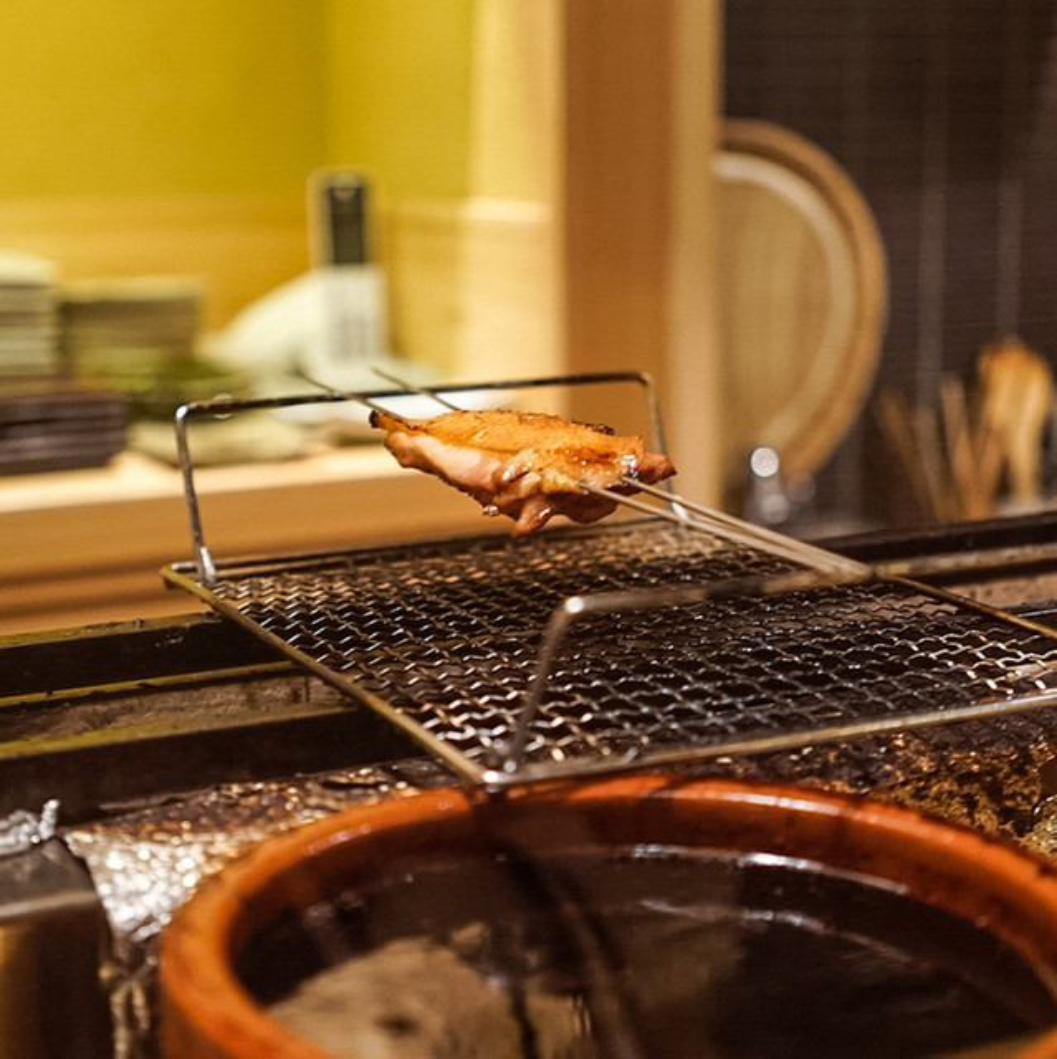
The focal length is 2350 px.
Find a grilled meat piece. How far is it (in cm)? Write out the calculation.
Pixel: (523, 460)
Edge pixels: (371, 424), (669, 477)
Size in pixels = √((669 - 371)² + (477 - 424)²) = 303 px
True size ≈ 13.7 cm
Depth = focal length × true size / size in pixels = 2350 × 13.7 / 303 = 106.3 cm
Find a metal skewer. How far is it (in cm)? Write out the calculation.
Pixel: (687, 505)
Edge pixels: (349, 396), (870, 575)
Size in pixels = √((870 - 349)² + (575 - 396)²) = 551 px
True size ≈ 21.9 cm
Depth = focal length × true size / size in pixels = 2350 × 21.9 / 551 = 93.4 cm
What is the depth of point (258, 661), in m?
1.024
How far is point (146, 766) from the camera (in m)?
0.896
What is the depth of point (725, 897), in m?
0.858
